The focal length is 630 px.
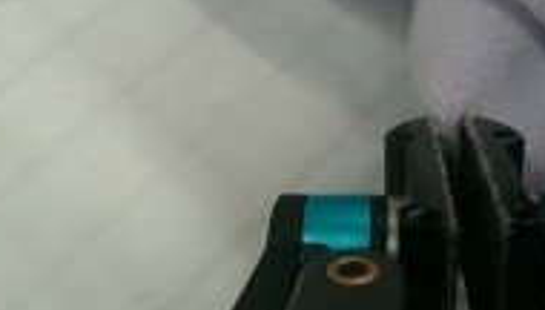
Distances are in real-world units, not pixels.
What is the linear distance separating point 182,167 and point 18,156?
0.032m

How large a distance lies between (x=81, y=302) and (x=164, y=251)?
0.052ft

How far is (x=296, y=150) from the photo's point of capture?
11.9 cm

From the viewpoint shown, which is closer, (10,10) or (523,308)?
(523,308)

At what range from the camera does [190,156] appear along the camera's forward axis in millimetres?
122

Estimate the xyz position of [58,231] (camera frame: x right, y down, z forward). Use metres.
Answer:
(-0.037, 0.014, 0.120)

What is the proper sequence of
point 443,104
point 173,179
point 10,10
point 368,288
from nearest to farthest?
point 368,288 → point 443,104 → point 173,179 → point 10,10

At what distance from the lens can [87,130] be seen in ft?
0.421

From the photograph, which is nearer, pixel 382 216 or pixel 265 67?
pixel 382 216

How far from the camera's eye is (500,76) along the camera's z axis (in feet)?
0.310

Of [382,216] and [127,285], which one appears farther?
[127,285]

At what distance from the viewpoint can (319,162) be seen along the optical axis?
117 mm

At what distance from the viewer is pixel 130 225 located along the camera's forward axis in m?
0.118

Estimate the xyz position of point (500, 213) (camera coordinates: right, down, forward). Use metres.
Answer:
(0.028, 0.007, 0.073)

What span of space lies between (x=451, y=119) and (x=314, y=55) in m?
0.039

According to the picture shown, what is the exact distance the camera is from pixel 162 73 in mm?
131

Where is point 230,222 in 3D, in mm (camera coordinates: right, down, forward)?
(-7, 12, 115)

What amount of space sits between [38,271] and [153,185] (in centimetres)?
2.4

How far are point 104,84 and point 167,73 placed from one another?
1.3cm

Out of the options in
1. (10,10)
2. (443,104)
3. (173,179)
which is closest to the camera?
(443,104)

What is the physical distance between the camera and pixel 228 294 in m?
0.110

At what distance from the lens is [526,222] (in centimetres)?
7.1

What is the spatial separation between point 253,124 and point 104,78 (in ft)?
0.107
